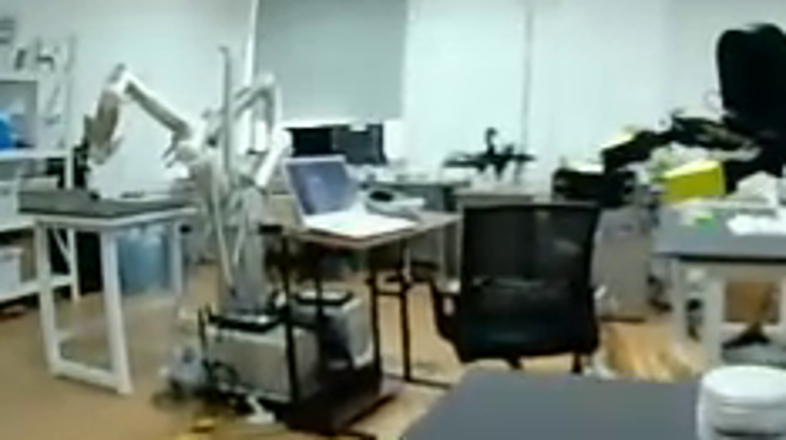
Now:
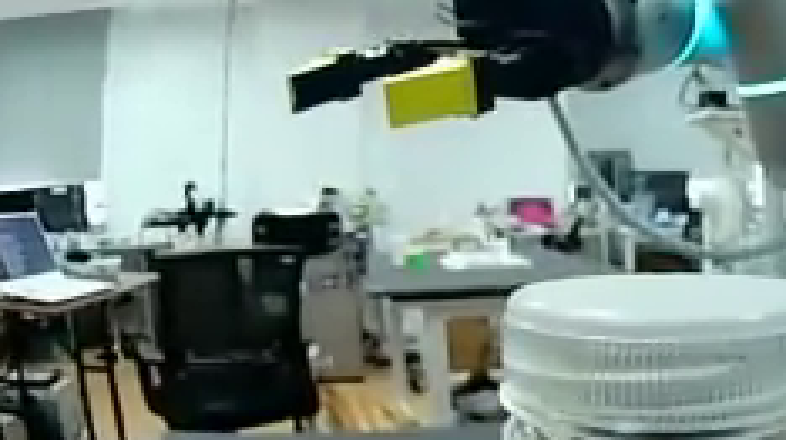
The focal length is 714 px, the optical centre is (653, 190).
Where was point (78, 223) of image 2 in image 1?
[376, 157]
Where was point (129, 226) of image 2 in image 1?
[428, 163]
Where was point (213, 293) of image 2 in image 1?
[509, 235]
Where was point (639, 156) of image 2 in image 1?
out of view
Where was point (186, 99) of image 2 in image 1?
[488, 45]
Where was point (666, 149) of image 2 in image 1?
out of view
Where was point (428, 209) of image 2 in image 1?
hidden
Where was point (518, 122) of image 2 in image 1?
out of view
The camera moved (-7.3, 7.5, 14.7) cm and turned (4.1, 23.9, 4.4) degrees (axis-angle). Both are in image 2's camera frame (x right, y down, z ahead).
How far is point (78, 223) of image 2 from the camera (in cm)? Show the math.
Match in image 1: (376, 157)
Lens distortion: too large to triangulate
Depth ≈ 278.4 cm
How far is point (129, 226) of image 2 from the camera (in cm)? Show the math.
Match in image 1: (428, 163)
Lens distortion: too large to triangulate
Depth ≈ 309.2 cm
